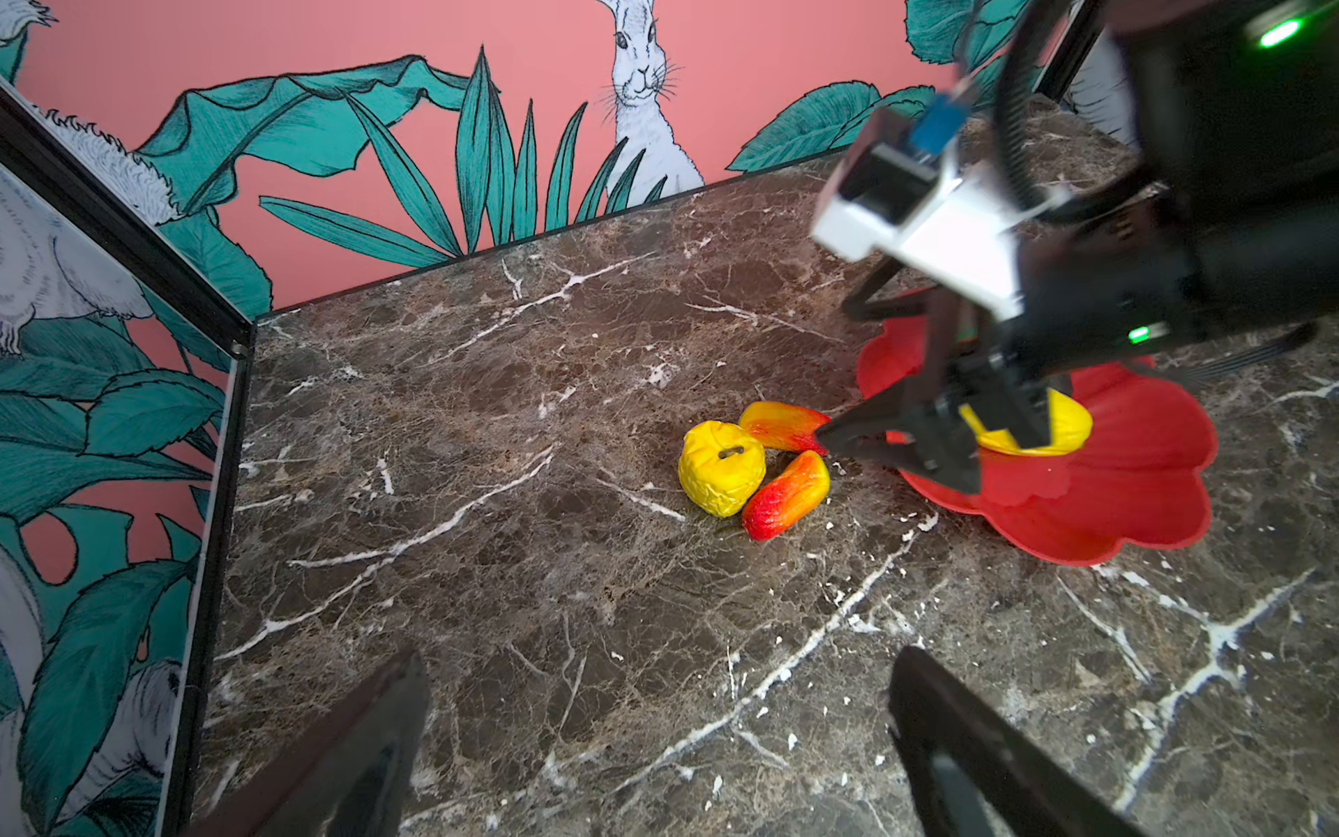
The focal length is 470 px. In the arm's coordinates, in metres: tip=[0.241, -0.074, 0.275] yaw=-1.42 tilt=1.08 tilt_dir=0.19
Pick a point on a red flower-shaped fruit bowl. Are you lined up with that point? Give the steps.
Red flower-shaped fruit bowl: pixel (1099, 498)
Where the gripper would land if it went straight down: (678, 732)
Gap right in the picture ~ 0.325 m
Gap up in the picture ~ 0.137 m
Picture right, in the arm's axes = (cos(yaw), sin(yaw)) = (cos(-1.42), sin(-1.42)) = (0.150, -0.989)
Picture up, in the arm's axes = (-sin(yaw), cos(yaw)) = (0.989, 0.150)
Move = gap right * picture right + gap up * picture up = 0.325 * (0.150, -0.989) + 0.137 * (0.989, 0.150) = (0.184, -0.301) m
Goal = tip + move = (0.241, -0.074) + (0.184, -0.301) = (0.425, -0.375) m
Length of the move = sqrt(0.184**2 + (-0.301)**2) = 0.353 m
Lined up (within 0.02 m)? 0.353 >= 0.02, so no
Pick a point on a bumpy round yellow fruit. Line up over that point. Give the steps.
Bumpy round yellow fruit: pixel (722, 463)
Where the gripper would land if it went straight down: (678, 732)
Gap right in the picture ~ 0.039 m
Gap up in the picture ~ 0.154 m
Picture right, in the arm's axes = (cos(yaw), sin(yaw)) = (cos(-1.42), sin(-1.42)) = (0.150, -0.989)
Picture up, in the arm's axes = (-sin(yaw), cos(yaw)) = (0.989, 0.150)
Move = gap right * picture right + gap up * picture up = 0.039 * (0.150, -0.989) + 0.154 * (0.989, 0.150) = (0.158, -0.015) m
Goal = tip + move = (0.241, -0.074) + (0.158, -0.015) = (0.399, -0.089) m
Length of the move = sqrt(0.158**2 + (-0.015)**2) = 0.159 m
Lined up to begin with (within 0.02 m)? 0.159 >= 0.02, so no
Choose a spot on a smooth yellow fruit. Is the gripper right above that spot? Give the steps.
Smooth yellow fruit: pixel (1071, 423)
Where the gripper would land if it went straight down: (678, 732)
Gap right in the picture ~ 0.301 m
Gap up in the picture ~ 0.177 m
Picture right, in the arm's axes = (cos(yaw), sin(yaw)) = (cos(-1.42), sin(-1.42)) = (0.150, -0.989)
Picture up, in the arm's axes = (-sin(yaw), cos(yaw)) = (0.989, 0.150)
Move = gap right * picture right + gap up * picture up = 0.301 * (0.150, -0.989) + 0.177 * (0.989, 0.150) = (0.220, -0.271) m
Goal = tip + move = (0.241, -0.074) + (0.220, -0.271) = (0.461, -0.345) m
Length of the move = sqrt(0.220**2 + (-0.271)**2) = 0.349 m
Lined up (within 0.02 m)? 0.349 >= 0.02, so no
